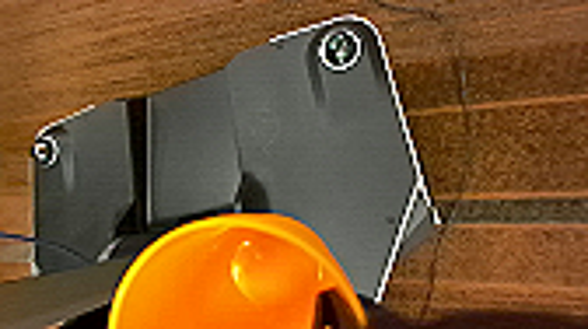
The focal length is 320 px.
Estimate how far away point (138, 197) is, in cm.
51.1
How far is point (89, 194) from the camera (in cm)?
53.5
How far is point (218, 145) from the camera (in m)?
0.51
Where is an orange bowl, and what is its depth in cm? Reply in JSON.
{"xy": [232, 271], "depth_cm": 15.1}
